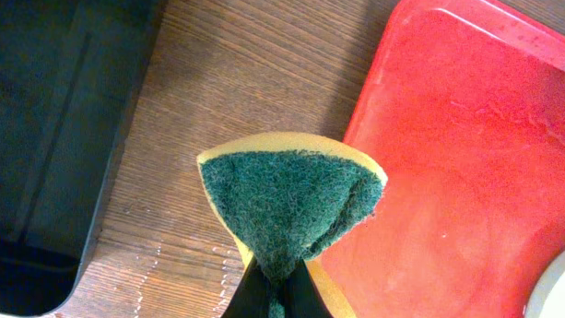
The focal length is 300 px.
From where this photo was taken, how far away is point <398, 20>? Answer in meters. Round it.
Answer:
0.23 m
Find the distance between point <236, 266> and point <133, 250>. Answer in meters. Round it.
Answer:
0.08 m
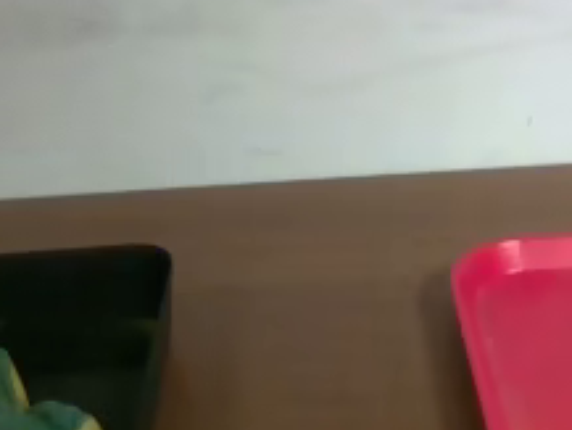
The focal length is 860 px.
From where this photo was taken, how far away is point <185, 241>? Answer in meters. Round it.
Answer:
0.56 m
Find the distance between point <272, 325> and point <533, 46>. Answer in meters. Round it.
Answer:
0.28 m
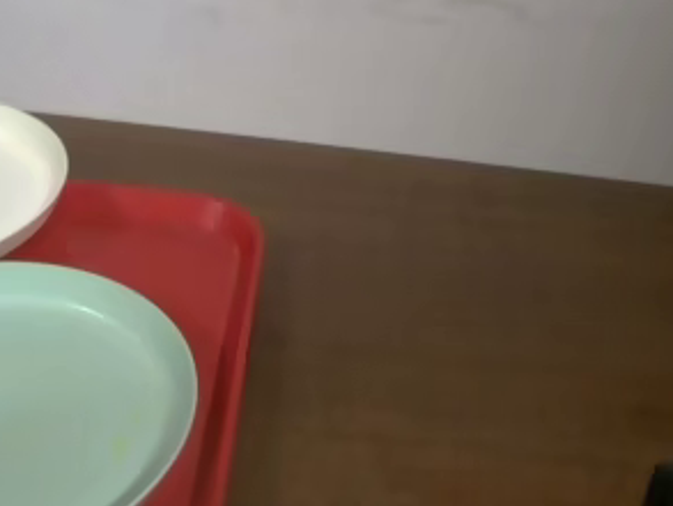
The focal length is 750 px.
From where this photo was taken, how far away is point <214, 185>? Answer in meters. Round it.
Answer:
0.54 m
Find the distance between point <214, 185> and point <184, 405>. Answer in meters. Round it.
Answer:
0.24 m
